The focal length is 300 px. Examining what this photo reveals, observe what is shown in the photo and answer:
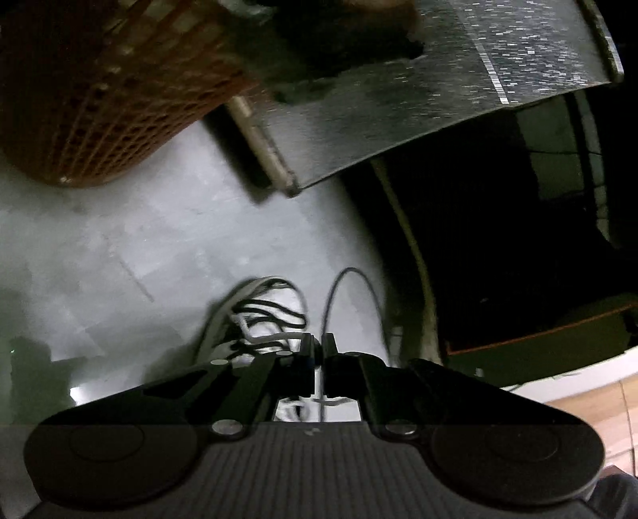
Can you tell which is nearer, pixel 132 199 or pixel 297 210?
pixel 132 199

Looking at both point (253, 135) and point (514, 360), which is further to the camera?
point (514, 360)

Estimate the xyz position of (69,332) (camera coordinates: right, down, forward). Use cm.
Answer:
(-18.8, 5.1, 16.6)

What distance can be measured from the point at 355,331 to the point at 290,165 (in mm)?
322

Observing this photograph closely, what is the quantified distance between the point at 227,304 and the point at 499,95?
34.3 centimetres

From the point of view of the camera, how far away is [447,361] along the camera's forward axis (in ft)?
1.810

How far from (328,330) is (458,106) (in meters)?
0.359

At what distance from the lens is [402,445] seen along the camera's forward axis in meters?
0.052

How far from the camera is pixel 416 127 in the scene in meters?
0.266

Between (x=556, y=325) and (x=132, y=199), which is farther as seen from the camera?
(x=556, y=325)

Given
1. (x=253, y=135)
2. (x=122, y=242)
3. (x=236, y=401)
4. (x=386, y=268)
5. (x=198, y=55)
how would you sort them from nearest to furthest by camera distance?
(x=236, y=401) → (x=198, y=55) → (x=122, y=242) → (x=253, y=135) → (x=386, y=268)

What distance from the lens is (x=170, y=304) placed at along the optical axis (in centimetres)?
25.4

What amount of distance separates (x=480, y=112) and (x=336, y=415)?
0.442 metres

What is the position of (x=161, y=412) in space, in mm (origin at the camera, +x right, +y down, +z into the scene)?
(-39, 37, 62)

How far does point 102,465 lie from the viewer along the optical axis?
38 mm

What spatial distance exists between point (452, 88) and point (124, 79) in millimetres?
270

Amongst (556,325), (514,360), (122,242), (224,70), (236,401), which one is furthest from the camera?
(514,360)

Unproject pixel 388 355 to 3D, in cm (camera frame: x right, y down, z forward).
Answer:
(16.4, 19.6, 62.5)

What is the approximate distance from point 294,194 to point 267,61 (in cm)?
28.2

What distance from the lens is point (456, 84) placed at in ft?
0.729

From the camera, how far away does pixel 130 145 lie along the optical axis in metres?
0.166

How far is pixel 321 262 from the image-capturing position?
49.1 cm

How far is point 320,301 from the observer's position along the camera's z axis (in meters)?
0.459
